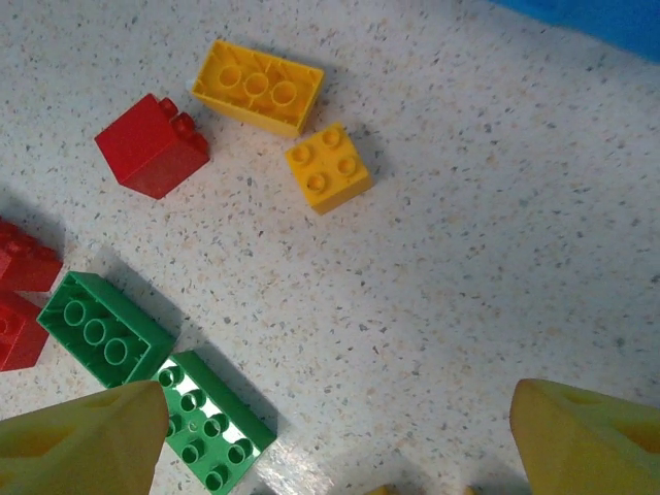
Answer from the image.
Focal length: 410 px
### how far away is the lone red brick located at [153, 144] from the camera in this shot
19.6 cm from the camera.

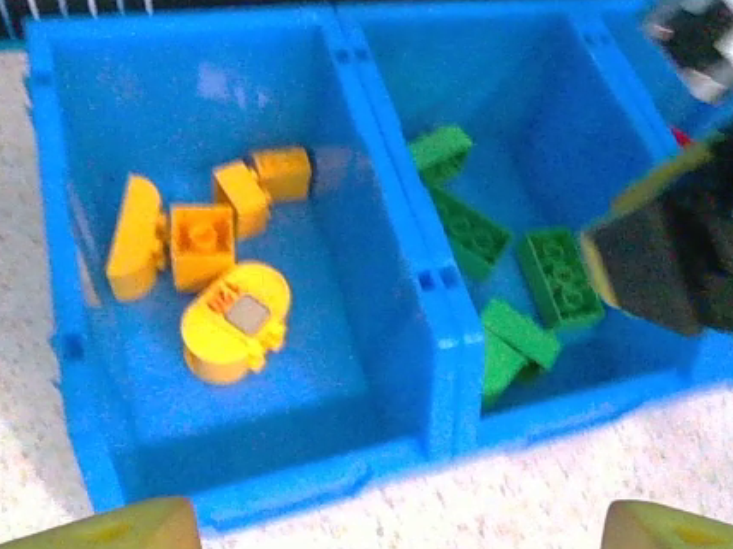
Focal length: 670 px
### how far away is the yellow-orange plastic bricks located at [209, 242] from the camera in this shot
36.2 cm from the camera.

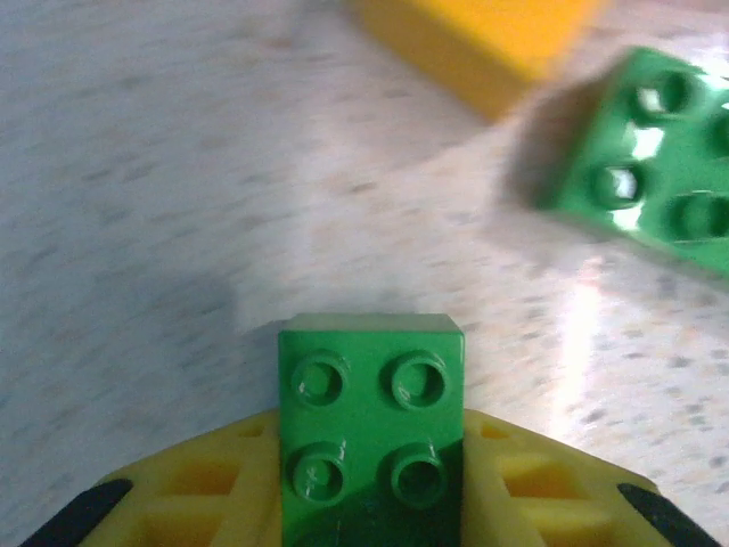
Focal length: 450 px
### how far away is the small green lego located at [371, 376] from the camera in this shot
7.6 cm from the camera.

